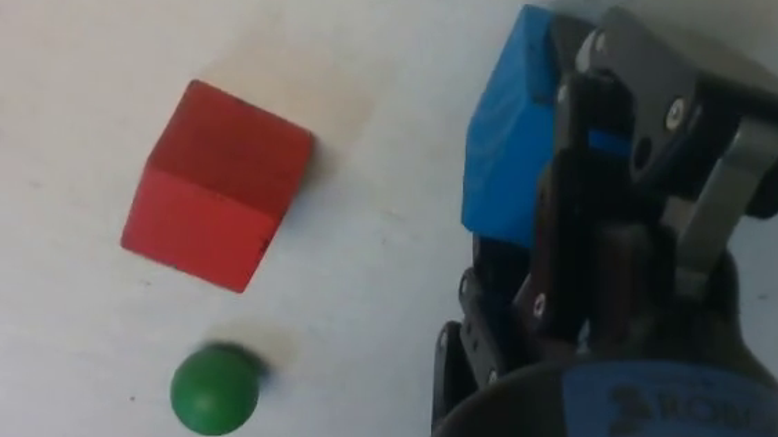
**Reading the photo left to right like a line of English text, do you come to the green ball before or after the photo's centre?**
Before.

**If this photo were printed and then turned round through a half circle, which side would the green ball be on, right or left?**
Right.

